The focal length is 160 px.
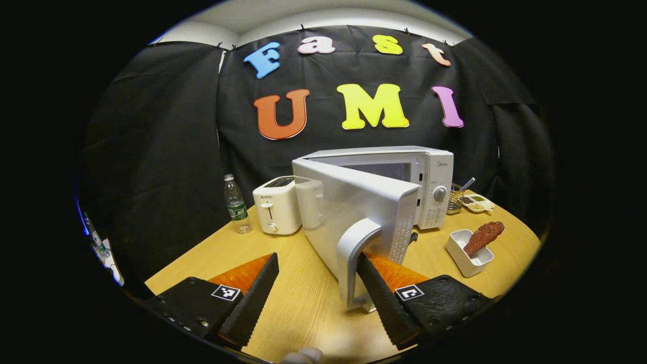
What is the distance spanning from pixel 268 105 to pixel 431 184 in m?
0.798

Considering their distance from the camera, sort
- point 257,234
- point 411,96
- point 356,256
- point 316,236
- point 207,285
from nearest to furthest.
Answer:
point 207,285 < point 356,256 < point 316,236 < point 257,234 < point 411,96

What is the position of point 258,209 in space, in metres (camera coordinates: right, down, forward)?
(-0.179, 0.076, 0.429)

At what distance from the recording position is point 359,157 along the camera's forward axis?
0.356 meters

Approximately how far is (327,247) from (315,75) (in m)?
0.868

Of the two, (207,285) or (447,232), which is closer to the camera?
(207,285)

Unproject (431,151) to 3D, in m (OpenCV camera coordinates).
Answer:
(0.252, -0.087, 0.303)

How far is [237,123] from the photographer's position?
28.11 inches

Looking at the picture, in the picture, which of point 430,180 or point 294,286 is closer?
point 294,286

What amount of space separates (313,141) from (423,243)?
643 mm

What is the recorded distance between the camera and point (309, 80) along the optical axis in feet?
2.178

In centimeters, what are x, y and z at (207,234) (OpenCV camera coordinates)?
(-62.1, 30.2, 68.1)

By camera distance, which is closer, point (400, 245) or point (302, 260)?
point (400, 245)

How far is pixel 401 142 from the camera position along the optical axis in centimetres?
68.5

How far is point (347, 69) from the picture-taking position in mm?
634

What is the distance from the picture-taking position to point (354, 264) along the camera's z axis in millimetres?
123

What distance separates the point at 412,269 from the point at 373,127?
677 millimetres

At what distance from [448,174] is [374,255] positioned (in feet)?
1.057

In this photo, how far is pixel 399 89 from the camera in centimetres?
62.3

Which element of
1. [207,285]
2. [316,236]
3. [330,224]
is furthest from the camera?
[316,236]

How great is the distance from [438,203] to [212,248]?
25.03 inches

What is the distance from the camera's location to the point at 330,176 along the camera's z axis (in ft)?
0.638

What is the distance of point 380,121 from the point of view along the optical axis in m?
0.684
